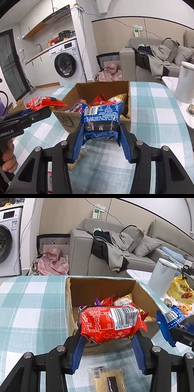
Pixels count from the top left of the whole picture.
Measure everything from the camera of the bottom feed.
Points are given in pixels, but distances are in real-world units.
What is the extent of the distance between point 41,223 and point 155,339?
7.404 feet

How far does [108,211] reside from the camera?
1791 millimetres

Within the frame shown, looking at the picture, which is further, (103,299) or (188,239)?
(188,239)

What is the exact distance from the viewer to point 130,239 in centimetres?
169.5

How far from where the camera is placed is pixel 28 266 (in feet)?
5.29

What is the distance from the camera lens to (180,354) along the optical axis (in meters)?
0.30

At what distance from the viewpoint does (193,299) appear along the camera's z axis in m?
0.83

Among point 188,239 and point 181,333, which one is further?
point 188,239

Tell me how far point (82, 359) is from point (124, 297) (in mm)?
242

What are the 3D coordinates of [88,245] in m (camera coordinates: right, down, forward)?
(-0.110, -0.607, 1.338)

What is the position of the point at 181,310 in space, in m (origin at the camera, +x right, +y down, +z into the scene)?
(0.638, 0.117, 0.699)

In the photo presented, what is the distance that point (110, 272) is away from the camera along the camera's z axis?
162.8 centimetres

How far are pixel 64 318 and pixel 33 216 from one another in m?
1.72

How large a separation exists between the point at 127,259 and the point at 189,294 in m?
1.02

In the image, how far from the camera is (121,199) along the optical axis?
1679 millimetres

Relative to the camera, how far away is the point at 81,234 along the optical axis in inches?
54.59

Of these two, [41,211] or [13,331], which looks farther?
[41,211]
